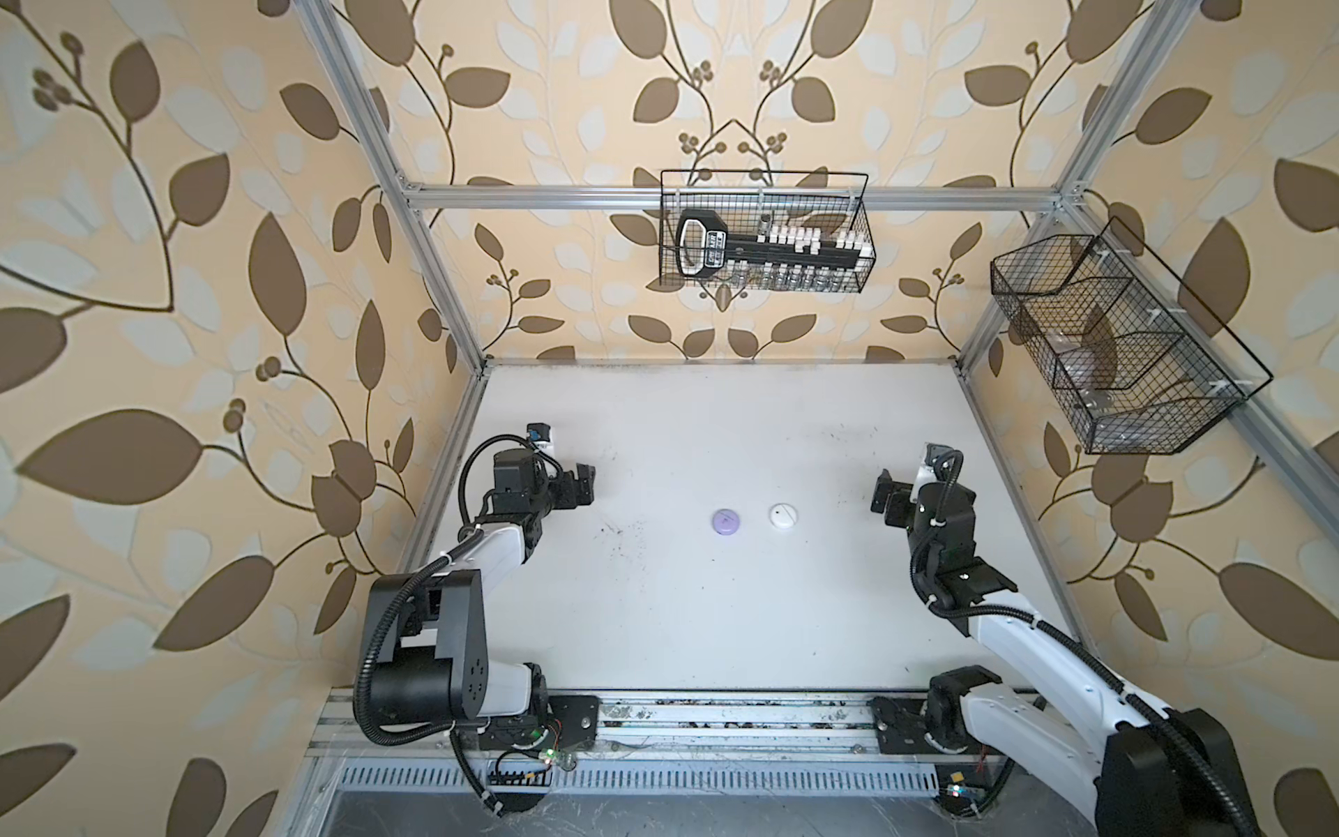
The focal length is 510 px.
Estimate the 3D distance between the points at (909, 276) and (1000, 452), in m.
0.431
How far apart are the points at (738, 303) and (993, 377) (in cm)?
60.9
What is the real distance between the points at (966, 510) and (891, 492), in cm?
14.9
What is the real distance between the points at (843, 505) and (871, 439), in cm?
18.1
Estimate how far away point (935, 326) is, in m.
1.186
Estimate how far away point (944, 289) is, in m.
1.097
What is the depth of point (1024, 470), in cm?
107.0
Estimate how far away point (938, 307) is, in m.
1.143
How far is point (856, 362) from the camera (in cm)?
125.6
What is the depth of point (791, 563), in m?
0.925
